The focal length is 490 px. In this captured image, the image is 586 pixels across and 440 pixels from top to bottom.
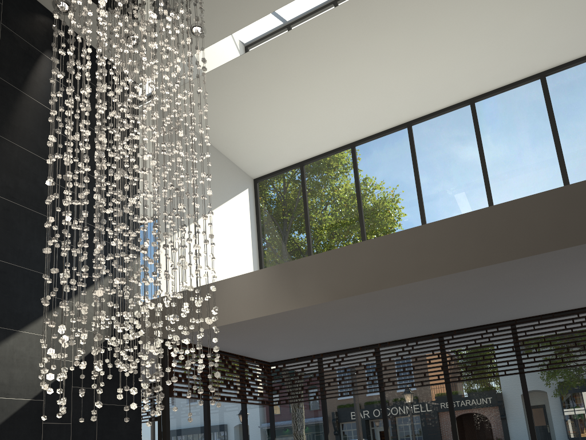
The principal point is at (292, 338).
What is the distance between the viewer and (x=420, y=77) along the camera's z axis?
6247 mm

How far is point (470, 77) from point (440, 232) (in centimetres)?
336

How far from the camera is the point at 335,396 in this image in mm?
6950

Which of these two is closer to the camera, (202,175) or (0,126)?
(202,175)

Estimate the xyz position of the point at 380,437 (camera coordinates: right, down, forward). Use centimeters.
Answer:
(116, 132, 655)

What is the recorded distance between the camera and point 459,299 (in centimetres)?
492

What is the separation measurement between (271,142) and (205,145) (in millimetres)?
980

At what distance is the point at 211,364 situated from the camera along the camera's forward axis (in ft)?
11.4

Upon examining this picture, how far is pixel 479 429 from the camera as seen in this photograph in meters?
6.00

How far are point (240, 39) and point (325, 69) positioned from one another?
1.12m

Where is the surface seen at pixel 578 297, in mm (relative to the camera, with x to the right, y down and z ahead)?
(3003, -432, 5195)

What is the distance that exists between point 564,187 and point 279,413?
4764 millimetres

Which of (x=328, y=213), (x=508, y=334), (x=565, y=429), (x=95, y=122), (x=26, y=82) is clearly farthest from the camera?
(x=328, y=213)

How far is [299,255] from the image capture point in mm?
7612

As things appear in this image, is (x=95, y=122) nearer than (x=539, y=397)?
Yes

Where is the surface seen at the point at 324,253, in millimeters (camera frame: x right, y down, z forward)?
(305, -817, 4740)

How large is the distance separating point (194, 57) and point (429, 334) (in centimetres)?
436

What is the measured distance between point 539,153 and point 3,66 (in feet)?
19.5

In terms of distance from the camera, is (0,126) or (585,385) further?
(585,385)

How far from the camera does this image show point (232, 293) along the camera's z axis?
5.19 metres

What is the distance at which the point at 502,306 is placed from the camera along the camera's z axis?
5.30 m

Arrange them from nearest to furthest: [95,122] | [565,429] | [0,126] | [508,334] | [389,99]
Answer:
[0,126]
[95,122]
[565,429]
[508,334]
[389,99]

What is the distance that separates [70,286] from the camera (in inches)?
181
